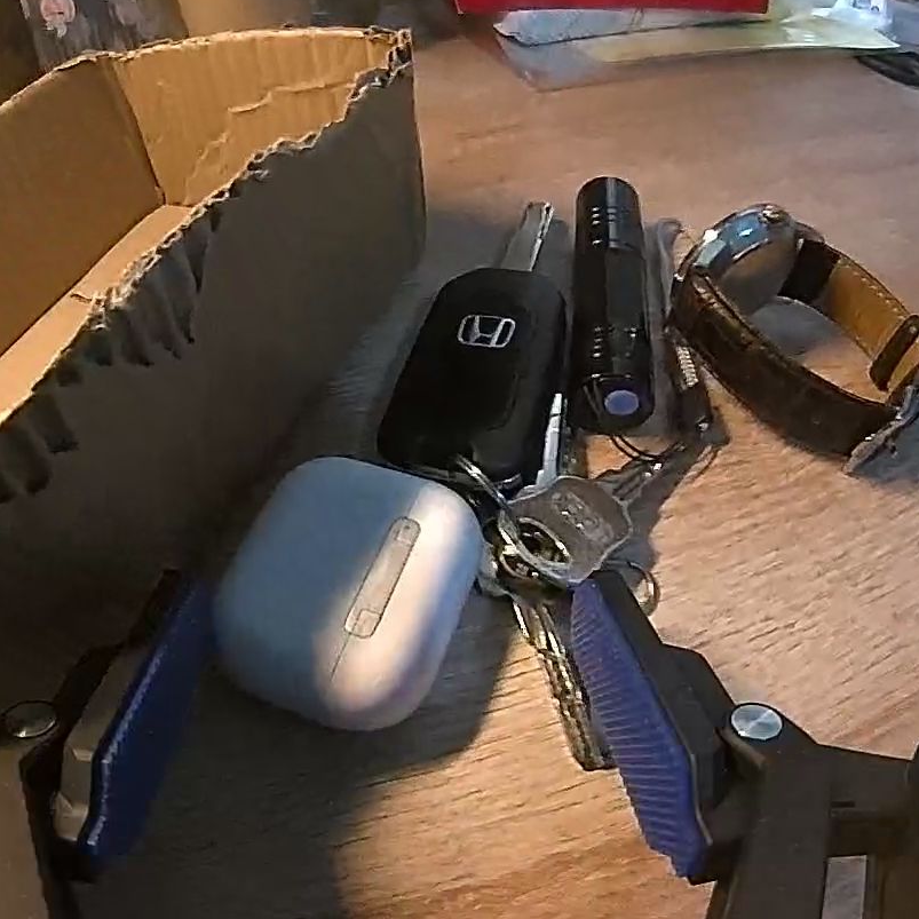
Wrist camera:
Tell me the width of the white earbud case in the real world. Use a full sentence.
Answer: The physical width of the white earbud case comes out to 4.4 cm.
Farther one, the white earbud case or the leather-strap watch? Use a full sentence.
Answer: Given the white earbud case and the leather-strap watch, the farther one from the lens is the leather-strap watch.
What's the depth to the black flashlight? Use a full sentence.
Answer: From the lens, the black flashlight is about 17.1 cm away.
